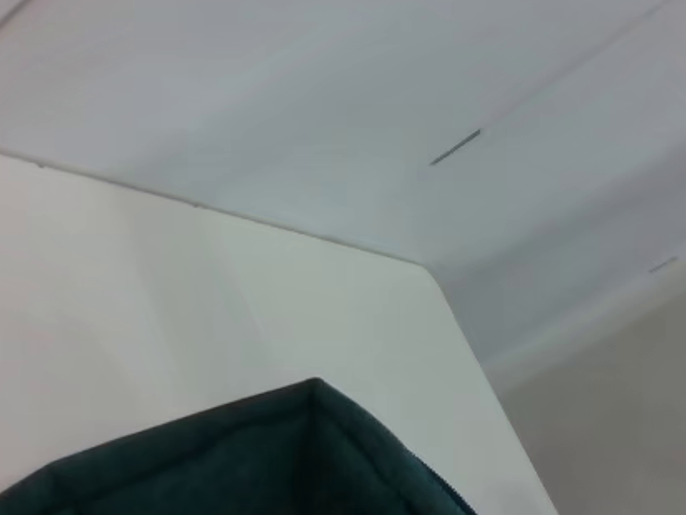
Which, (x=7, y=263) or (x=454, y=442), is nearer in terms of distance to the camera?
(x=7, y=263)

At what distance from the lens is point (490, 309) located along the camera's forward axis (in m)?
1.175

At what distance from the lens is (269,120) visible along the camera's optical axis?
579 millimetres

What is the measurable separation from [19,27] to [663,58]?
1.544ft

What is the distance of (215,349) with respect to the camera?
0.563 m

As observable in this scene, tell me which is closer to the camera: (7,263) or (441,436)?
(7,263)

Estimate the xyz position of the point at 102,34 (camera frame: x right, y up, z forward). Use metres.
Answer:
(-0.105, 0.097, 0.448)

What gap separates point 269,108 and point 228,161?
5.2 cm

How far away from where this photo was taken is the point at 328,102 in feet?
1.920

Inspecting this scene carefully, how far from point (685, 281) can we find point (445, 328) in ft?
2.077

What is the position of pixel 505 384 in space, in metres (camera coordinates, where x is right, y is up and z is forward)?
(0.252, -0.197, 1.559)

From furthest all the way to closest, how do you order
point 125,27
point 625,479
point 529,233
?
1. point 625,479
2. point 529,233
3. point 125,27

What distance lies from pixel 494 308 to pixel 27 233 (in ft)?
2.519

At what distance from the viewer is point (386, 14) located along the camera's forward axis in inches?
20.73

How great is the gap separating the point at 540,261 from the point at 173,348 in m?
0.629

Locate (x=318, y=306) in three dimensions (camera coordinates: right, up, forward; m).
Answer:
(-0.018, -0.035, 0.712)

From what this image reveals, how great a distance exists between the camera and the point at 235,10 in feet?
1.549

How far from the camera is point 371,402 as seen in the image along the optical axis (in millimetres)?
694

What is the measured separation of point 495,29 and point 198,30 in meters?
0.193

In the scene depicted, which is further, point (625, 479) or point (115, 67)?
point (625, 479)

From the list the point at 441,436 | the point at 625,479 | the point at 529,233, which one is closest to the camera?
the point at 441,436

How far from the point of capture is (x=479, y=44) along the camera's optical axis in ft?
1.953

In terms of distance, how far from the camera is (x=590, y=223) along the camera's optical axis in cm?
102.5
